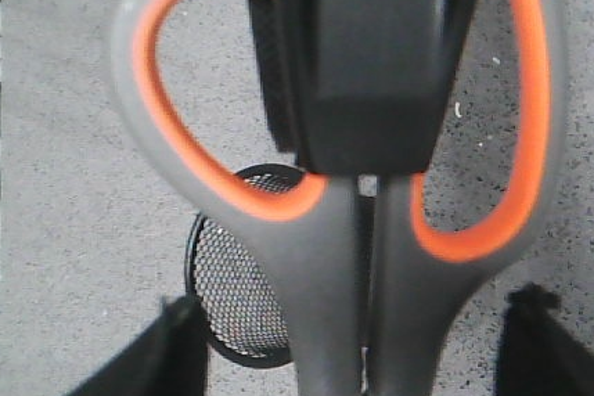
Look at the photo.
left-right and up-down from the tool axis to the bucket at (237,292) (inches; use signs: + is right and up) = [-2.2, -4.3]
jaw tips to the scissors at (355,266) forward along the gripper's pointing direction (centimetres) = 1.2
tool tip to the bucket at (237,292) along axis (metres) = 0.194
